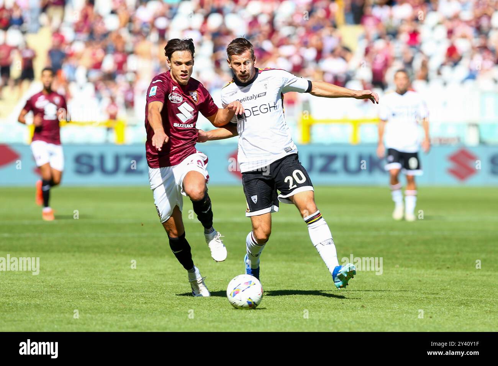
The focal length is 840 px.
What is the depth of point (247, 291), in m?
6.949
